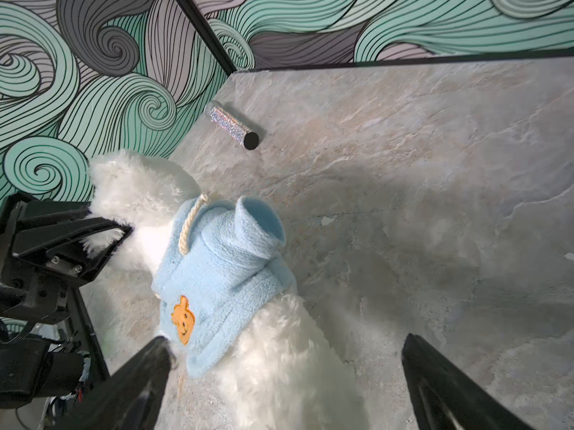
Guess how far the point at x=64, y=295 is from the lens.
About 21.1 cm.
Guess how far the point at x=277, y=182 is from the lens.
About 44.7 cm.
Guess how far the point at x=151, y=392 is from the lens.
About 8.2 cm.
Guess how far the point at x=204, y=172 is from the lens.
About 57.6 cm.
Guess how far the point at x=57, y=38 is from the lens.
About 51.2 cm.
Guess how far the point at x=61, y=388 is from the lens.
About 40.7 cm.
